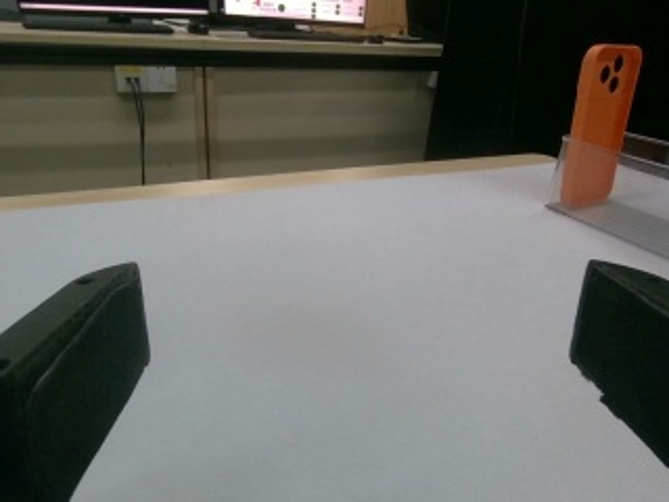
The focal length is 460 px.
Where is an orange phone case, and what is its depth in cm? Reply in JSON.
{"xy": [611, 65], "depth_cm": 42.2}
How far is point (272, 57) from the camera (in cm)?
112.6
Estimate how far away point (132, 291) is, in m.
0.087
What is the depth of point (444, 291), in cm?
31.4
